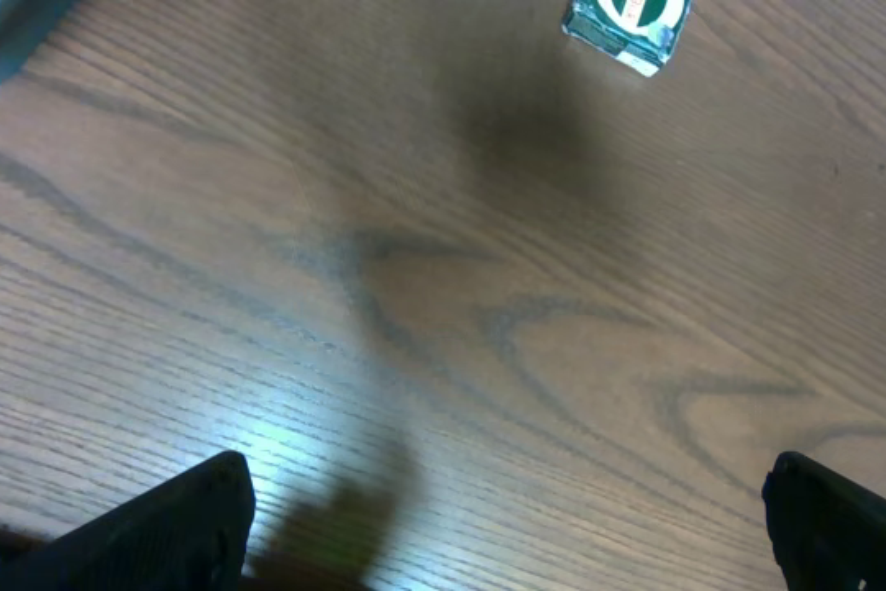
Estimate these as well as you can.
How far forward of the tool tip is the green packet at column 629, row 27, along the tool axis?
25.5 cm
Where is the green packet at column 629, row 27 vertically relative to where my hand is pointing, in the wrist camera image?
7.7 cm up
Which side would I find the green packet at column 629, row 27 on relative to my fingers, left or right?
right
